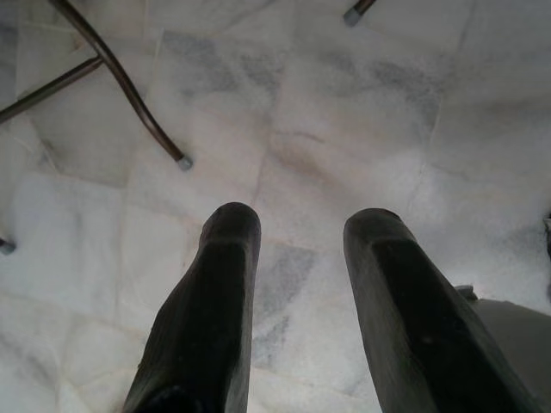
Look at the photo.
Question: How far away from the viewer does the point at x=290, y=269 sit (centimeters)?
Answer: About 63.8 cm.

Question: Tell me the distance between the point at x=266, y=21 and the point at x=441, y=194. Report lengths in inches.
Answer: About 17.7 in.

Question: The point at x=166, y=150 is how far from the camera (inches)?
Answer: About 24.7 in.

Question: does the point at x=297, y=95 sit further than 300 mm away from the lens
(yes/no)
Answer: Yes.

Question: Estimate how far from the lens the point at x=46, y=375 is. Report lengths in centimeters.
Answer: About 77.0 cm.

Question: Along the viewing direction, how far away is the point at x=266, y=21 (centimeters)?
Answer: About 64.7 cm.

